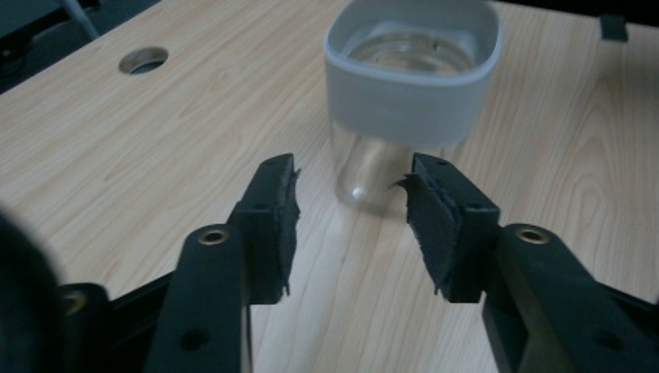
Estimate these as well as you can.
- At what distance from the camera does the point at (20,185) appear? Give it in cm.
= 25
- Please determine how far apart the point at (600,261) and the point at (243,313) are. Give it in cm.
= 21
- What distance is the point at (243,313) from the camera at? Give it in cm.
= 6
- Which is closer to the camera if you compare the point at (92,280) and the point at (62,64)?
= point at (92,280)
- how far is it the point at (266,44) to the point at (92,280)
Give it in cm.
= 26
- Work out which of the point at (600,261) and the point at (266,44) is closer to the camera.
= point at (600,261)
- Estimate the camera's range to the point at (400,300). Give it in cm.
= 18
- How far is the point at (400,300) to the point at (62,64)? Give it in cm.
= 40
